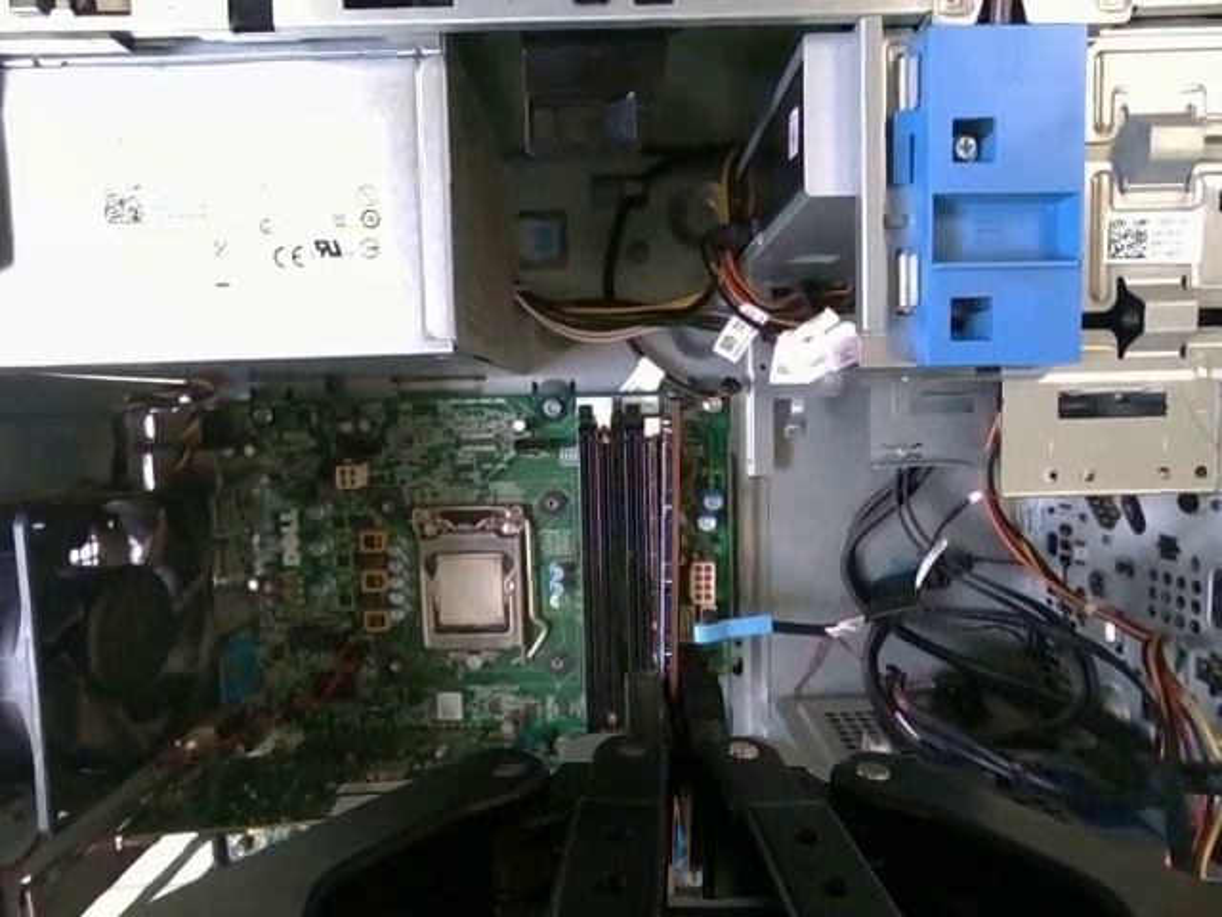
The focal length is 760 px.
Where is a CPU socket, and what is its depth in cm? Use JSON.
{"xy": [472, 549], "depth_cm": 34.3}
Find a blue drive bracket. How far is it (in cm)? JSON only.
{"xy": [990, 142], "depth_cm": 18.4}
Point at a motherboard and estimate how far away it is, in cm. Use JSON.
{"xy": [430, 554], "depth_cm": 34.2}
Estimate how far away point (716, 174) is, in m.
0.343
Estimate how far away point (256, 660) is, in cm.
35.3
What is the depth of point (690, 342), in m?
0.352
